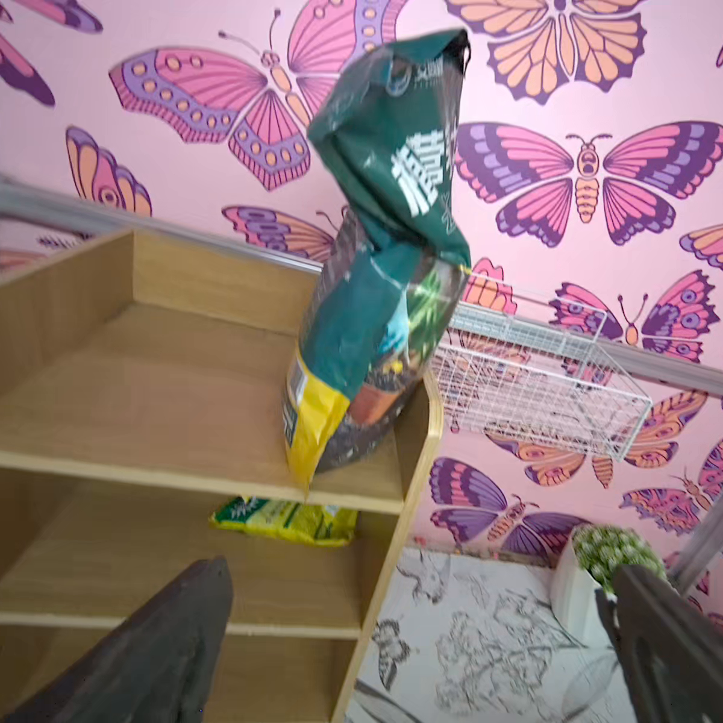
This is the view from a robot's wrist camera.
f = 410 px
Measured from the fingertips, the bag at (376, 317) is 17 centimetres away.
